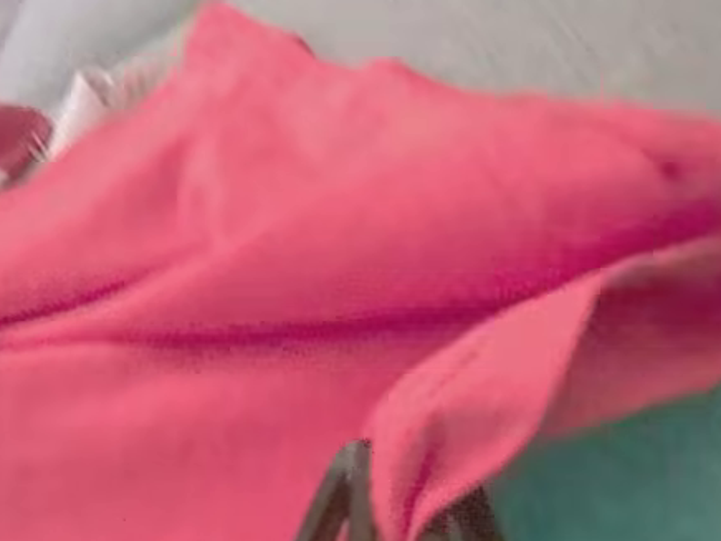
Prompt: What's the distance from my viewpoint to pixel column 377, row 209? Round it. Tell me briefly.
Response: In camera coordinates, pixel column 377, row 209 has a depth of 14 centimeters.

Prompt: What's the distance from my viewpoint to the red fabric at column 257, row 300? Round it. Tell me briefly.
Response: In camera coordinates, the red fabric at column 257, row 300 has a depth of 15 centimeters.

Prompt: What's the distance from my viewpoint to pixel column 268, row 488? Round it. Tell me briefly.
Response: In camera coordinates, pixel column 268, row 488 has a depth of 14 centimeters.

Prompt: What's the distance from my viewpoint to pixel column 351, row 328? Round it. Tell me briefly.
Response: In camera coordinates, pixel column 351, row 328 has a depth of 15 centimeters.

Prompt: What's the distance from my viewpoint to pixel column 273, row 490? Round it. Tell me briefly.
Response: In camera coordinates, pixel column 273, row 490 has a depth of 13 centimeters.

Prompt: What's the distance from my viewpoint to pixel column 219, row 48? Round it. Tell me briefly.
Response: In camera coordinates, pixel column 219, row 48 has a depth of 26 centimeters.

